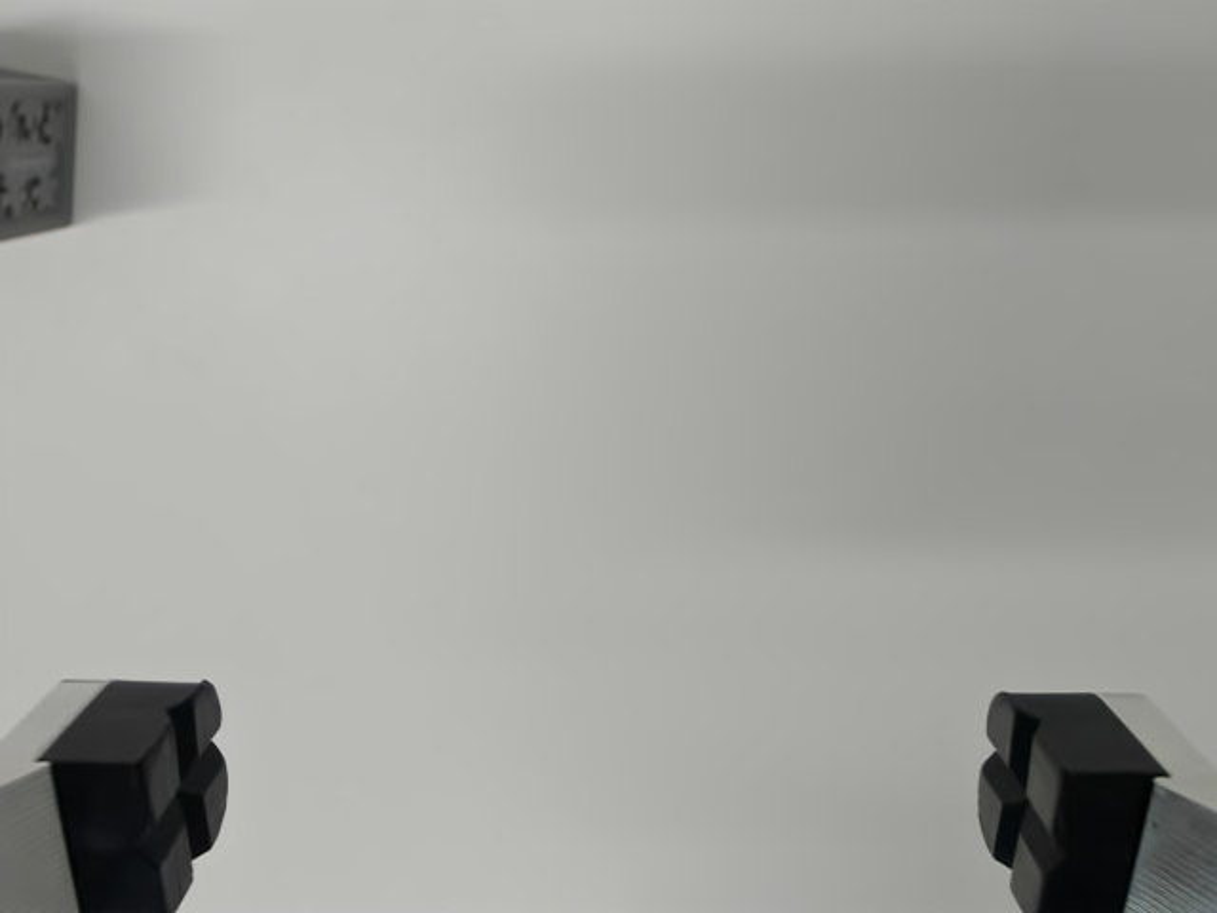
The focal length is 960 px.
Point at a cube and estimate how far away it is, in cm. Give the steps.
Position in the image: (35, 156)
Edge pixels: (38, 77), (38, 231)
Apparent span = 231 - 77 = 154 px
True span ≈ 5.3 cm
Distance from the camera = focal length × true span / apparent span = 960 × 5.3 / 154 = 33.0 cm
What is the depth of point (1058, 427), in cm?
38.3
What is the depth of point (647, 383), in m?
0.383
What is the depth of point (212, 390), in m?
0.390
